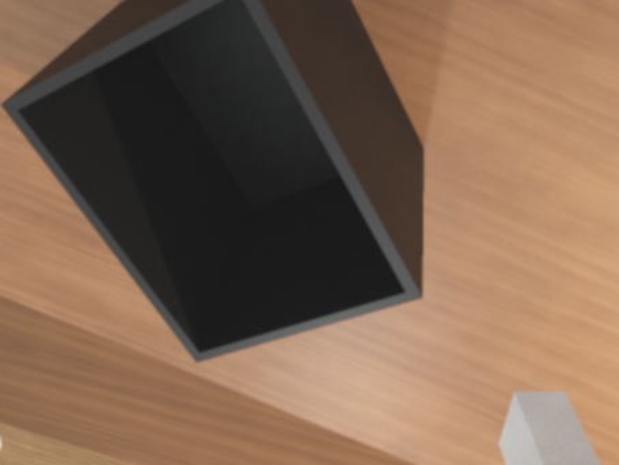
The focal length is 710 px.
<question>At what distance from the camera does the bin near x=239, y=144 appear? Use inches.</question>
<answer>Roughly 10 inches.</answer>
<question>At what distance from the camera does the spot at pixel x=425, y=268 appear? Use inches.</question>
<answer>Roughly 11 inches.</answer>
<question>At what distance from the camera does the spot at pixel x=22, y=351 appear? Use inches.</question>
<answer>Roughly 14 inches.</answer>
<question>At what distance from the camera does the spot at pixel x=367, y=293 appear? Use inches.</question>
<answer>Roughly 8 inches.</answer>
